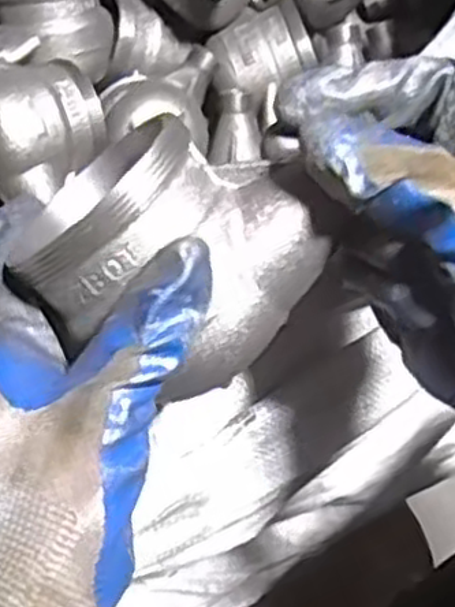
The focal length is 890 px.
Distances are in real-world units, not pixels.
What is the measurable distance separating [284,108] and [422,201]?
0.06 m

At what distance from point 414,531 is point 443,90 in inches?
16.95

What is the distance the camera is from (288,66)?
68.6 cm

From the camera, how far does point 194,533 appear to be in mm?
416

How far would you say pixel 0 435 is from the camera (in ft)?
0.89

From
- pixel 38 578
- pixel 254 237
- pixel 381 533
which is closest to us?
pixel 38 578

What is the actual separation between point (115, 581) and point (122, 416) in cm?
5.8

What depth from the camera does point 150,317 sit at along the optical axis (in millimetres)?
265

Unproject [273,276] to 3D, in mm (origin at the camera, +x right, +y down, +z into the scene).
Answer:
(15, -8, 298)

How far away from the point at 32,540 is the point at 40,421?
3.6 centimetres

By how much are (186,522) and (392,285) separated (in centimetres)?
17.3

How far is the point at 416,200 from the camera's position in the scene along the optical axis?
0.880 ft

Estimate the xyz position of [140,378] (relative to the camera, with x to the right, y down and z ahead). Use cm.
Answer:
(-2.6, 2.2, 26.5)

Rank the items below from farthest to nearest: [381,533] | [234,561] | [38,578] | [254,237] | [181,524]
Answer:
[381,533]
[234,561]
[181,524]
[254,237]
[38,578]

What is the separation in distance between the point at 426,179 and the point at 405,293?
4.0 centimetres

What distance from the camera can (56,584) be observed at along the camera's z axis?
25.5 cm

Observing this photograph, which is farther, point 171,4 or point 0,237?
point 171,4

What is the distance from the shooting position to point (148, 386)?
10.55 inches

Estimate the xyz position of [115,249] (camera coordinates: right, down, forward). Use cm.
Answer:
(-3.6, -1.7, 28.2)

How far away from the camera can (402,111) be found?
1.000 feet

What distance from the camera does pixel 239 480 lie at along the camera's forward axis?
41.6 centimetres
